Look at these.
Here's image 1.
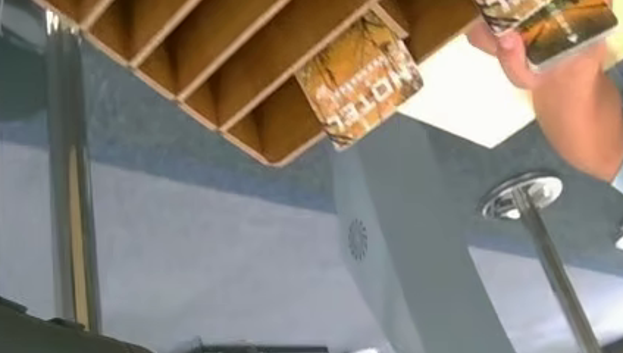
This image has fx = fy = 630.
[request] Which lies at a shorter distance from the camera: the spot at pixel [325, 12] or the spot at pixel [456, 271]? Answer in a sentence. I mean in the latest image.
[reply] Of the spot at pixel [325, 12] and the spot at pixel [456, 271], the one in front from the camera's view is the spot at pixel [325, 12].
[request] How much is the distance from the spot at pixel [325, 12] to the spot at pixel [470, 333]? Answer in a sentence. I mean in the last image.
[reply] Taking depth into account, the spot at pixel [325, 12] and the spot at pixel [470, 333] are 100.4 cm apart.
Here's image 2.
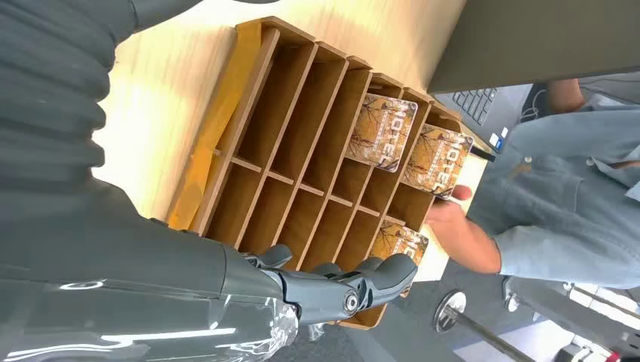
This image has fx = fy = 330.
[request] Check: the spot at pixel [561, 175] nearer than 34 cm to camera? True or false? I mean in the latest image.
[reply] False.
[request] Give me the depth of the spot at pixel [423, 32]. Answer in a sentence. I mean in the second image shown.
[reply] The spot at pixel [423, 32] sits 37.7 cm from the camera.
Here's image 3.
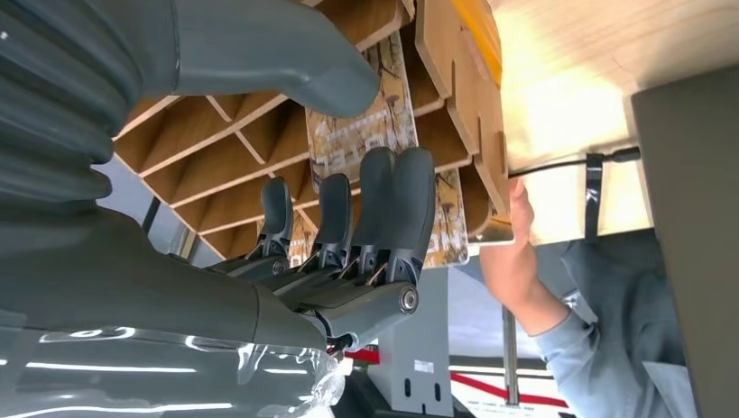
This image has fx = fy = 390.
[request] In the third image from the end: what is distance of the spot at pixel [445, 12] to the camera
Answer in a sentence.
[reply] The camera sees the spot at pixel [445, 12] at a depth of 26.8 cm.
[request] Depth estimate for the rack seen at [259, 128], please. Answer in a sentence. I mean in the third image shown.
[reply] The rack seen at [259, 128] sits 19.0 cm from the camera.
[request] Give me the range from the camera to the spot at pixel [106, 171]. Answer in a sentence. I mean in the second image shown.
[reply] From the lens, the spot at pixel [106, 171] is about 22.7 cm away.
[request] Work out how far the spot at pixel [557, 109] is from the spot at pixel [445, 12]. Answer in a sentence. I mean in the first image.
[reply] The direct distance between the spot at pixel [557, 109] and the spot at pixel [445, 12] works out to 27.3 cm.
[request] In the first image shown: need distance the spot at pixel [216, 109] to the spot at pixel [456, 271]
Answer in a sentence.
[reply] The Euclidean distance from the spot at pixel [216, 109] to the spot at pixel [456, 271] measures 102.0 cm.
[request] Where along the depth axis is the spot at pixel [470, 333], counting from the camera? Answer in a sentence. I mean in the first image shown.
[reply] Along the camera's viewing axis, the spot at pixel [470, 333] is 116.3 cm out.
